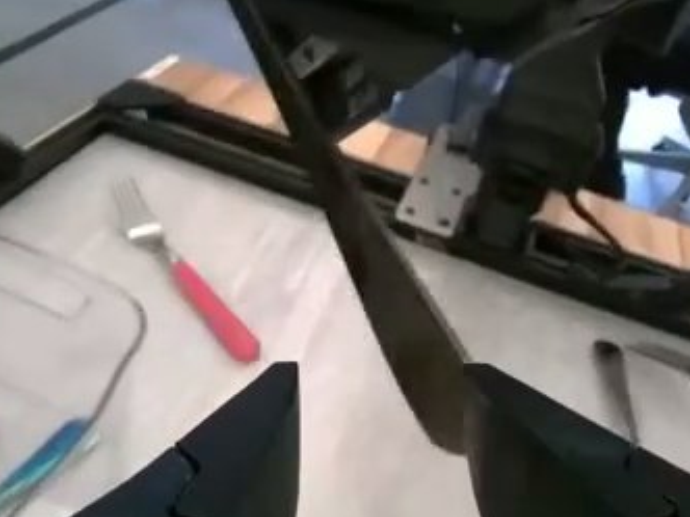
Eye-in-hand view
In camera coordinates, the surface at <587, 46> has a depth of 0.46 metres.
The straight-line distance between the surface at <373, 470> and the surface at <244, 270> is 0.20 metres.
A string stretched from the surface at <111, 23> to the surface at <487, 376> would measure 3.10 metres.
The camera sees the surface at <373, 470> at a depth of 0.42 metres.
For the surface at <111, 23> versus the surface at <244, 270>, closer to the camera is the surface at <244, 270>.
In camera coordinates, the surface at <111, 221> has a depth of 0.56 metres.
